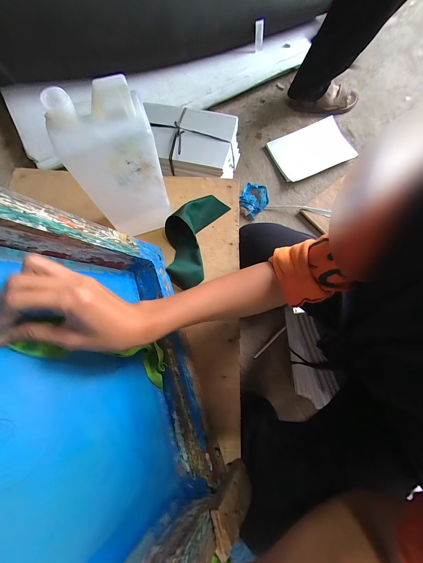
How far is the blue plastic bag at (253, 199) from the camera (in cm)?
83.5
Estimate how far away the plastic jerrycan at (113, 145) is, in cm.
30.3
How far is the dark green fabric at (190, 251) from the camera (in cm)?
39.0
